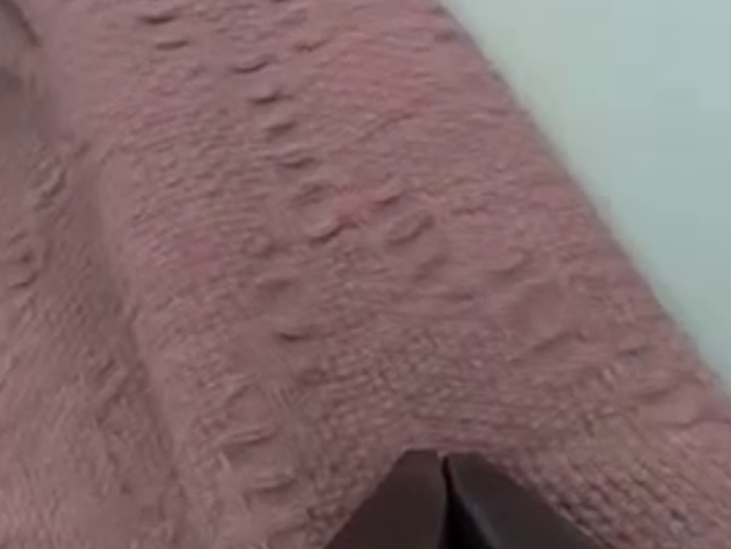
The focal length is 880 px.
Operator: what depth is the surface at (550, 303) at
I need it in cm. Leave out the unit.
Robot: 11.0
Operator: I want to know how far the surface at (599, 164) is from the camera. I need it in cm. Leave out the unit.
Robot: 13.3
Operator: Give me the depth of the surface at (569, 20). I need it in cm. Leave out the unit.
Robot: 14.5
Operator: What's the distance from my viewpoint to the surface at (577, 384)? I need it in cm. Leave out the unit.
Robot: 10.4
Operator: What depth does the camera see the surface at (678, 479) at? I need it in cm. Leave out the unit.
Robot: 9.6
